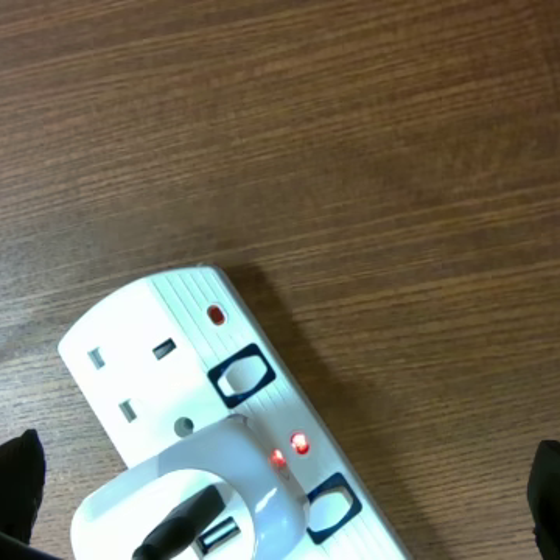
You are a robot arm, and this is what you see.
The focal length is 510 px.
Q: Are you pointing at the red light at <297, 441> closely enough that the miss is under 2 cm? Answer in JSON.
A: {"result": false}
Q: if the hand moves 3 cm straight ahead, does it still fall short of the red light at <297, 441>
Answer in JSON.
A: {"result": true}
